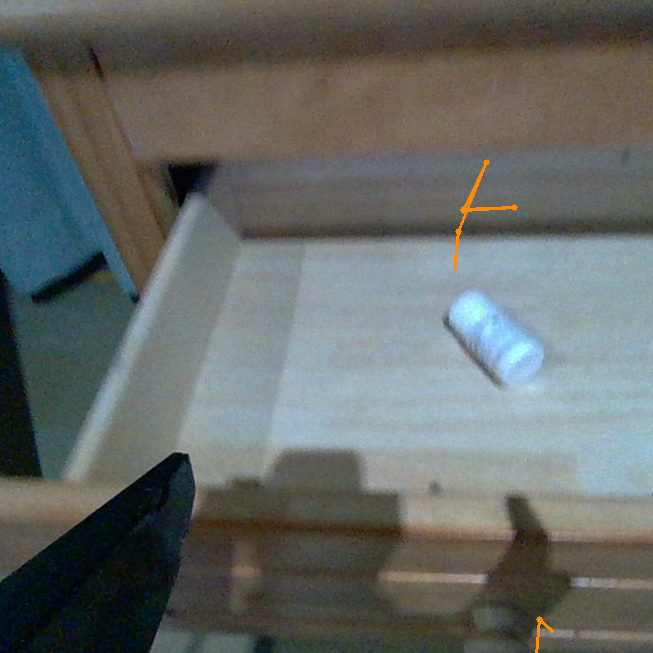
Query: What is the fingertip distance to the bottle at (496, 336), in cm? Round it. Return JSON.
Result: {"estimate_cm": 24}
